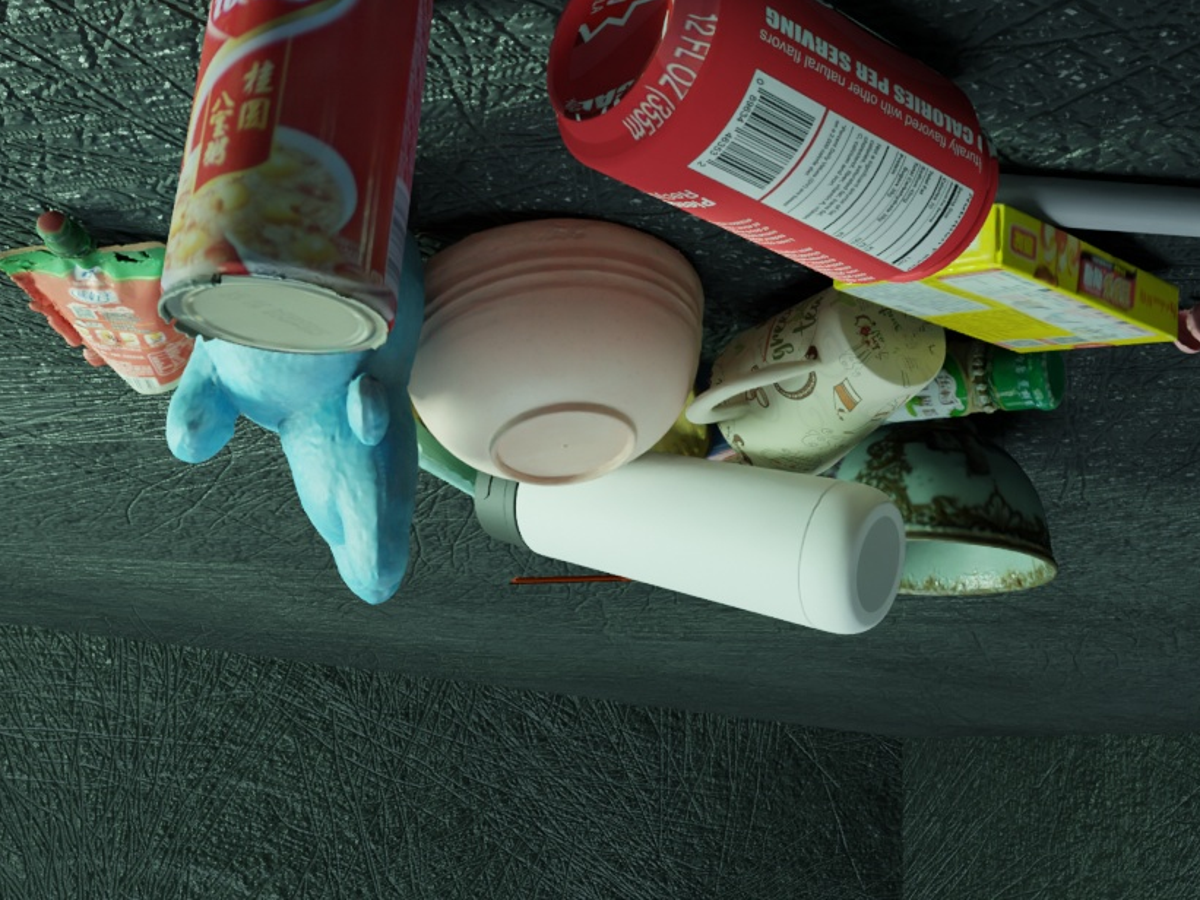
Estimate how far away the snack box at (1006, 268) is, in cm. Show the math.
Endpoints: (835, 285), (1176, 339)
Physical size ≈ 14.4 cm
Size in the image = sqrt((1176 - 835)^2 + (339 - 285)^2) = 345 px
Focal length ≈ 1340 px
Depth = focal length * physical size / size in the image = 1340 * 14.4 / 345 = 55.9 cm
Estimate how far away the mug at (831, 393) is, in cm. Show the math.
Endpoints: (733, 457), (896, 311)
Physical size ≈ 10.3 cm
Size in the image = sqrt((896 - 733)^2 + (457 - 311)^2) = 219 px
Depth = focal length * physical size / size in the image = 1340 * 10.3 / 219 = 63.0 cm
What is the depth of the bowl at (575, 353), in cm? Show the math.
Endpoints: (415, 355), (700, 355)
Physical size ≈ 13.3 cm
Size in the image = 700 - 415 = 285 px
Depth = focal length * physical size / size in the image = 1340 * 13.3 / 285 = 62.5 cm
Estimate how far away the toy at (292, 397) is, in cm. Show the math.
Endpoints: (407, 241), (405, 574)
Physical size ≈ 13.9 cm
Size in the image = sqrt((407 - 405)^2 + (574 - 241)^2) = 333 px
Depth = focal length * physical size / size in the image = 1340 * 13.9 / 333 = 55.9 cm
